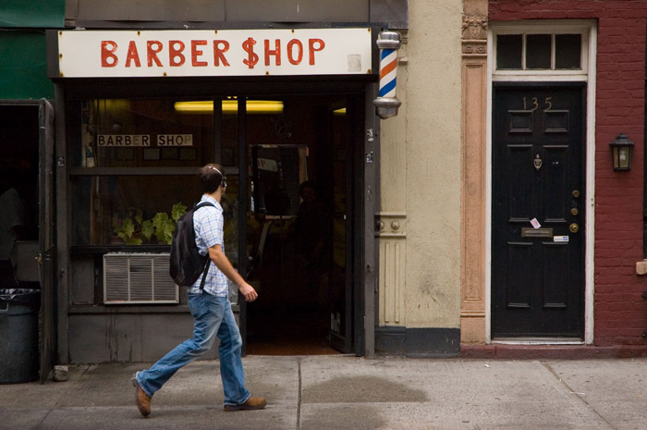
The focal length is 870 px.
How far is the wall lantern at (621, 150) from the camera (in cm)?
838.3
